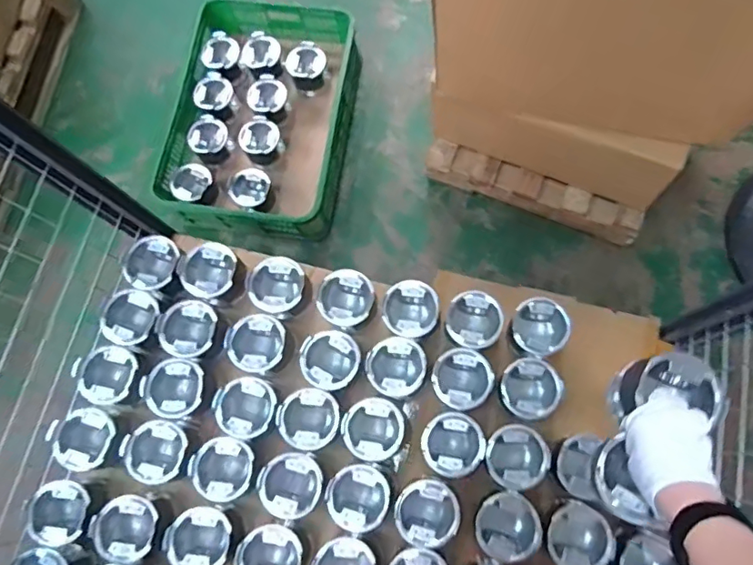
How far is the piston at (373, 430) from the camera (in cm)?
86.6
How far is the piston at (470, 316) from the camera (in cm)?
91.8
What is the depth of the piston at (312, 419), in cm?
87.5
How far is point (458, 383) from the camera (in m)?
0.850
